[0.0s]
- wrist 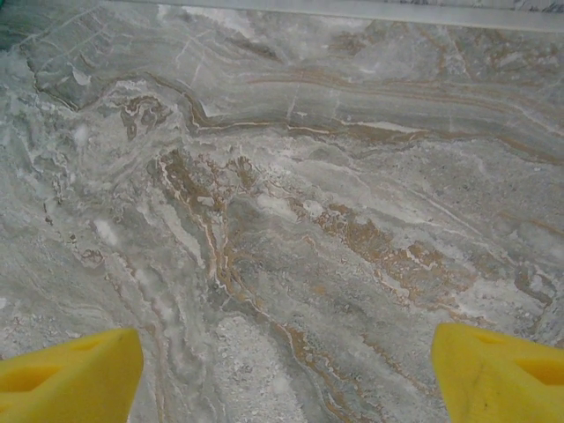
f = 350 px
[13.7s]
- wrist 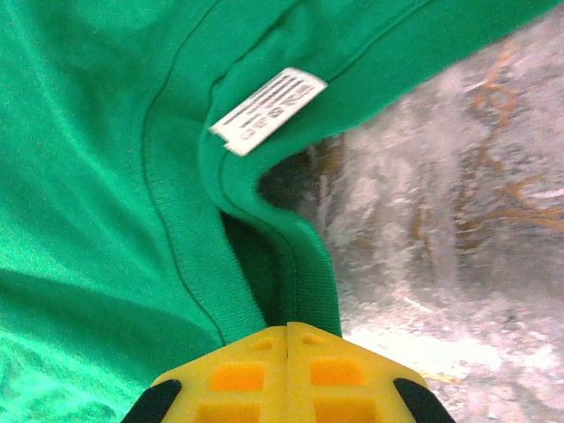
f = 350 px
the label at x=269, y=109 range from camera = 108 mm
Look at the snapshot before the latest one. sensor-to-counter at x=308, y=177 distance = 289 mm
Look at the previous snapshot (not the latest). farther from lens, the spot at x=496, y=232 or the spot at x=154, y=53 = the spot at x=154, y=53
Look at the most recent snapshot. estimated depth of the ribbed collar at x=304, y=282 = 109 mm
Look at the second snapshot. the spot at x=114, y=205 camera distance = 135 mm
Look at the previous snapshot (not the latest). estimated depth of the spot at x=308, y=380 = 247 mm
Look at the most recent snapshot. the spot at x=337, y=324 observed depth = 106 mm
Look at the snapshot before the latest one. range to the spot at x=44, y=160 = 342 mm
